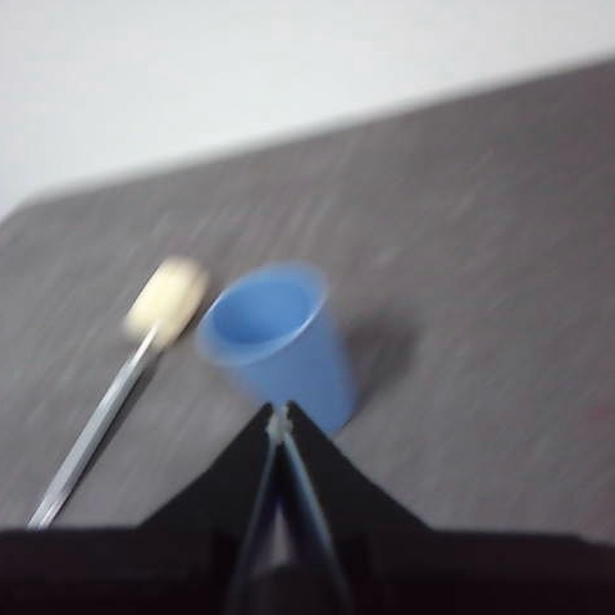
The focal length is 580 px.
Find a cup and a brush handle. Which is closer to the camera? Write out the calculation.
Cup: at (268, 332), depth ≈ 40.9 cm
Brush handle: at (95, 429), depth ≈ 48.8 cm
Compare the depths: 40.9 < 48.8
Closer to the camera: cup
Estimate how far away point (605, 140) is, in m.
0.53
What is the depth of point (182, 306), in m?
0.55
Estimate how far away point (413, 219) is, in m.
0.56
